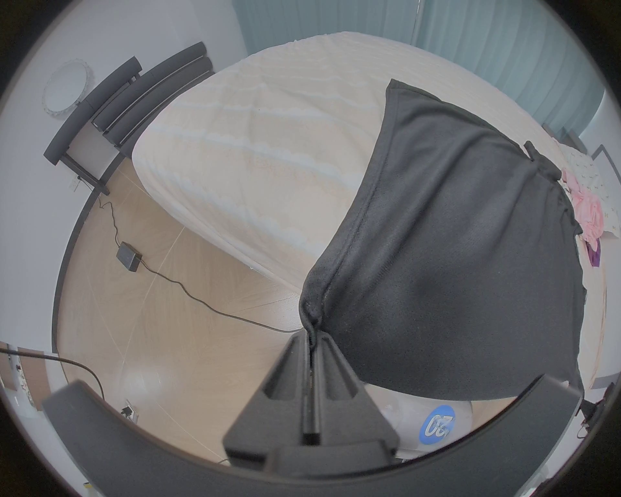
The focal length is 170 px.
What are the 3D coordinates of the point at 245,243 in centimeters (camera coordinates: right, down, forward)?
(-7.9, -0.6, 20.0)

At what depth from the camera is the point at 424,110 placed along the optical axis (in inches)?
7.07

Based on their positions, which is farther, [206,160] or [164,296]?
[164,296]

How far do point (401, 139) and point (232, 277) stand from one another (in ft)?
1.99

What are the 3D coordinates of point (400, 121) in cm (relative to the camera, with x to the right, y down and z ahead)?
(12.3, -17.1, 17.5)

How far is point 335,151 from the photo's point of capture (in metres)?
0.16

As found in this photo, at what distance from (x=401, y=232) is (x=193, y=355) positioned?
0.75 m

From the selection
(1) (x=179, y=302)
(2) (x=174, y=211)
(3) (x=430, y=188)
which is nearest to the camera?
(3) (x=430, y=188)

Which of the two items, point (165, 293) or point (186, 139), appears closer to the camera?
point (186, 139)

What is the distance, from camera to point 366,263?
12.8 cm

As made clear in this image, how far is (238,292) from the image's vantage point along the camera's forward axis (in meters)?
0.55

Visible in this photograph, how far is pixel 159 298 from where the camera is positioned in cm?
55.9

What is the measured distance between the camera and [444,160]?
142mm

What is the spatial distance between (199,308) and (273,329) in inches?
11.73

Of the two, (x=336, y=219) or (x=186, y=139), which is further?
(x=186, y=139)

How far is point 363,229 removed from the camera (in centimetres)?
13.1

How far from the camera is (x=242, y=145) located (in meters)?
0.18

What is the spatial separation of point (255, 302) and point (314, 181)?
49.3 centimetres

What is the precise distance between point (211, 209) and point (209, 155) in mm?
73

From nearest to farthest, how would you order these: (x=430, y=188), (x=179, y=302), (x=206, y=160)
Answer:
(x=430, y=188) < (x=206, y=160) < (x=179, y=302)

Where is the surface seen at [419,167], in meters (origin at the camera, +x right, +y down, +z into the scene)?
(0.115, -0.084, 0.146)

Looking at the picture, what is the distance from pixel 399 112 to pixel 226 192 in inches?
10.23

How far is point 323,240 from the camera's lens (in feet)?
0.47
